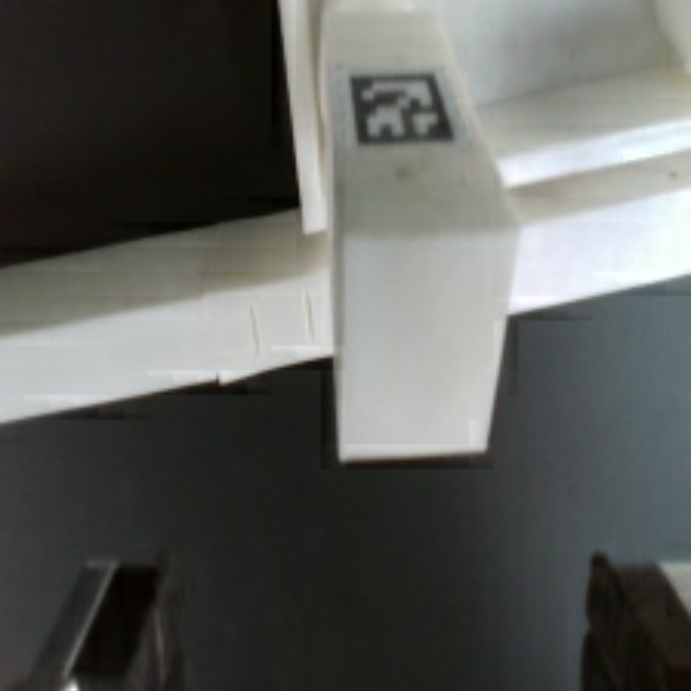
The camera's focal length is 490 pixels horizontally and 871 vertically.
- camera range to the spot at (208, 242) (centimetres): 18.5
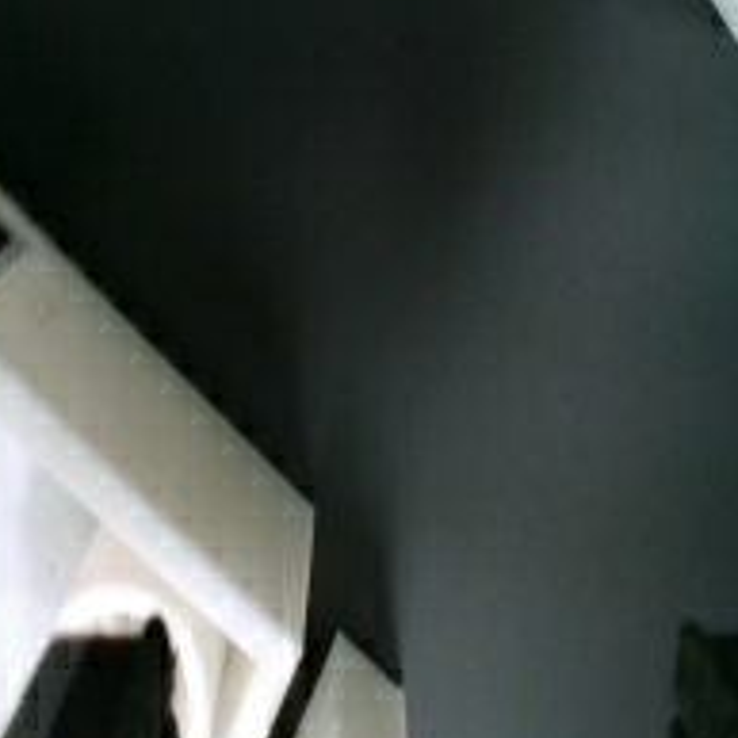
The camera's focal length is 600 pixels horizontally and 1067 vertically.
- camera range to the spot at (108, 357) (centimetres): 12.5
